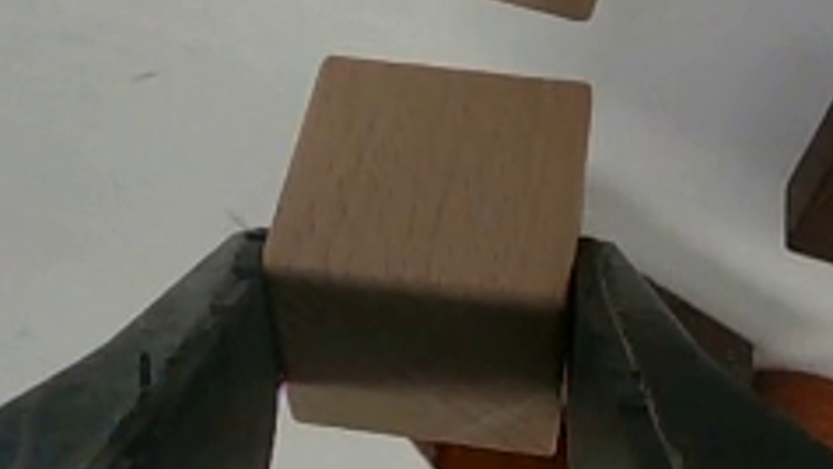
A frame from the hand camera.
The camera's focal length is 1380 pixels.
camera to the small tan block near [432, 194] distance pls
=> 13.8 centimetres.
The small tan block near [432, 194] — how wide is it in reality?
=> About 2.9 centimetres, judging by the image.
